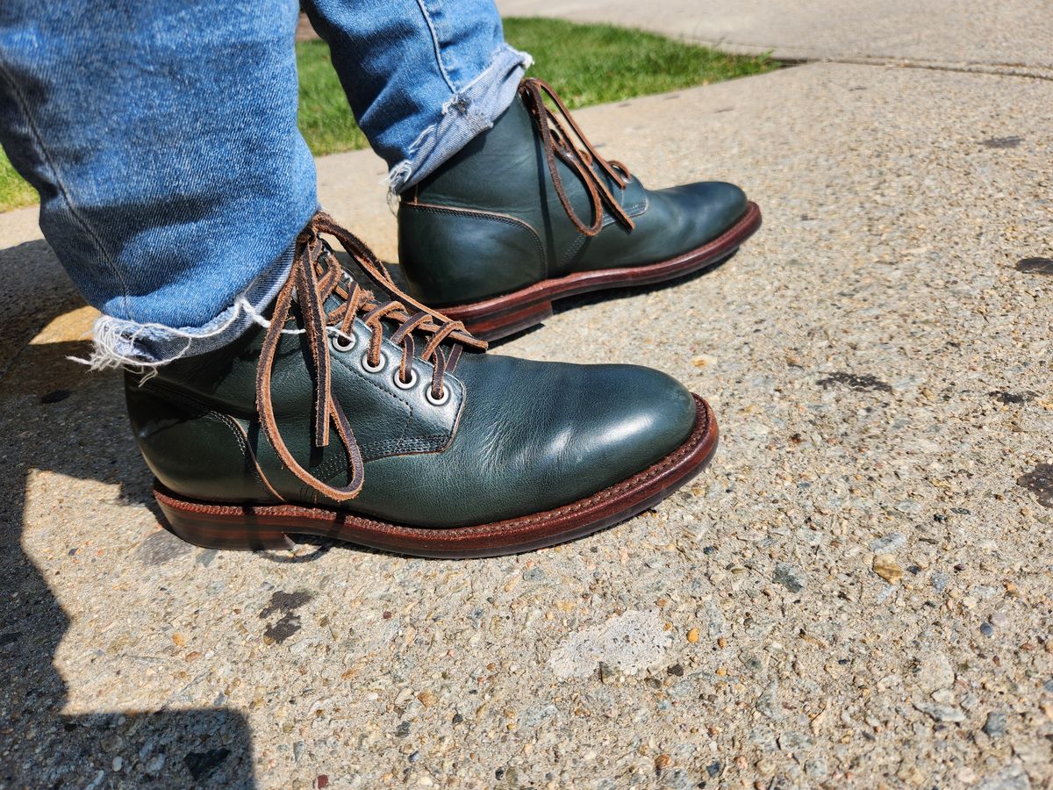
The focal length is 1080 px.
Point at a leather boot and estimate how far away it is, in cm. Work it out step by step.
Pixel: (404, 428)
Opposite edges: (130, 407), (711, 449)
Size in the image = sqrt((711 - 130)^2 + (449 - 407)^2) = 583 px
Real size: about 29.7 cm
Depth = focal length * real size / size in the image = 1080 * 29.7 / 583 = 55.0 cm
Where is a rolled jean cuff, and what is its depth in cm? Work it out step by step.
Pixel: (188, 338)
Opposite edges: (89, 363), (286, 277)
Size in the image = sqrt((286 - 89)^2 + (363 - 277)^2) = 215 px
Real size: about 10.0 cm
Depth = focal length * real size / size in the image = 1080 * 10.0 / 215 = 50.2 cm
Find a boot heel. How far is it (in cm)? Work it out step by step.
Pixel: (220, 527)
Opposite edges: (161, 511), (294, 546)
Size in the image = sqrt((294 - 161)^2 + (546 - 511)^2) = 138 px
Real size: about 7.3 cm
Depth = focal length * real size / size in the image = 1080 * 7.3 / 138 = 57.1 cm
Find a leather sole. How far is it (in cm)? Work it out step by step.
Pixel: (440, 538)
Opposite edges: (183, 538), (705, 463)
Size in the image = sqrt((705 - 183)^2 + (538 - 463)^2) = 527 px
Real size: about 27.2 cm
Depth = focal length * real size / size in the image = 1080 * 27.2 / 527 = 55.7 cm
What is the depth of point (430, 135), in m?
0.68
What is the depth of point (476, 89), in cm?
67.5
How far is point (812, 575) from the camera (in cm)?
50.6
